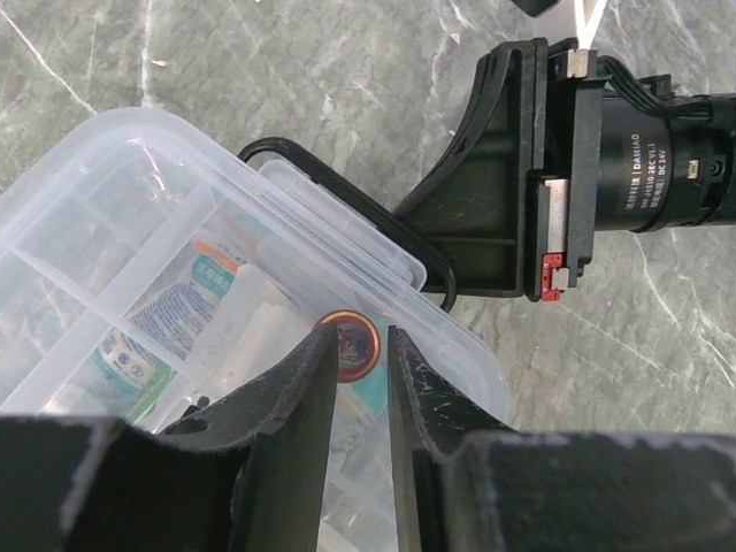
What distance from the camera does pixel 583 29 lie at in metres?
0.18

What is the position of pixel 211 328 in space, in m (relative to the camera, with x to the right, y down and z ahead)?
(-0.079, 0.026, 0.252)

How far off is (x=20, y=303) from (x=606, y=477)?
6.32 inches

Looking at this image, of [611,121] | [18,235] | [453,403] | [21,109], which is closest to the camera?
[453,403]

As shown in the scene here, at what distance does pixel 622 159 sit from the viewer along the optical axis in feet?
0.62

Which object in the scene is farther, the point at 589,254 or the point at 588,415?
the point at 588,415

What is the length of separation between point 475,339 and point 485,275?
60mm

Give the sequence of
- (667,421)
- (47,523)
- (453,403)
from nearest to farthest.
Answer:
(47,523) < (453,403) < (667,421)

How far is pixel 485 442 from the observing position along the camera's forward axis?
0.03 meters

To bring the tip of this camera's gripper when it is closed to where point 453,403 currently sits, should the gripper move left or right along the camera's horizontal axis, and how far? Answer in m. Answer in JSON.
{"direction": "right", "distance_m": 0.017}

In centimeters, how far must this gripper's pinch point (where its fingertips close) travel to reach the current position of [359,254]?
3.0

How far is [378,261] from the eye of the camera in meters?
0.17

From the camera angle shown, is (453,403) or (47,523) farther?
(453,403)

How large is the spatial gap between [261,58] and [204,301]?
163 mm

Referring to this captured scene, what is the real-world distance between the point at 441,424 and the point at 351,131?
26.4 cm

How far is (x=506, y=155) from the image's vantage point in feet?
0.66

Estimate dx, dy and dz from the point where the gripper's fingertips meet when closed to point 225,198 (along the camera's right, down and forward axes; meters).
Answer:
(-0.043, -0.043, 0.010)

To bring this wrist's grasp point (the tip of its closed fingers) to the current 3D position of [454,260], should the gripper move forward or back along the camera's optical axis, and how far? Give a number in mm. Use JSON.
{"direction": "forward", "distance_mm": 68}

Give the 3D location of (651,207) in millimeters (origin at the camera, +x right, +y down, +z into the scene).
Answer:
(116, -28, 198)

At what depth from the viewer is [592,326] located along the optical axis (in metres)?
0.32

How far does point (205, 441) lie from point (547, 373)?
0.28m

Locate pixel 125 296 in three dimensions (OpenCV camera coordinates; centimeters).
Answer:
(-7.2, 0.6, 14.9)

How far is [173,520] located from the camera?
0.143ft

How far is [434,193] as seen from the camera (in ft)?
0.69

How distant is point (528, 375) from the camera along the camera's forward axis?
0.30 m

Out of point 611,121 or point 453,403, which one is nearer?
point 453,403

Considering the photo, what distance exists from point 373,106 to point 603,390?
0.768ft
